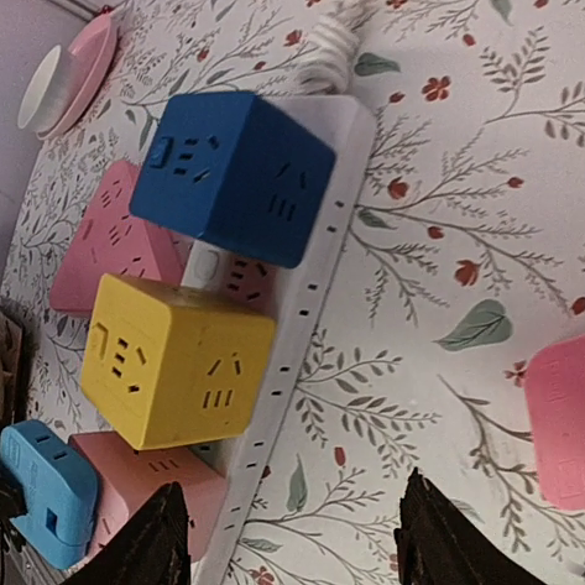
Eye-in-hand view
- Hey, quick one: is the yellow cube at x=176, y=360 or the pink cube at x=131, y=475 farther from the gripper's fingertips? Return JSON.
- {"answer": "pink cube"}
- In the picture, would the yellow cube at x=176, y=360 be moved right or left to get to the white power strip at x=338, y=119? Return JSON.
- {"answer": "right"}
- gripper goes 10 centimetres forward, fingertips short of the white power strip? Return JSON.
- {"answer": true}
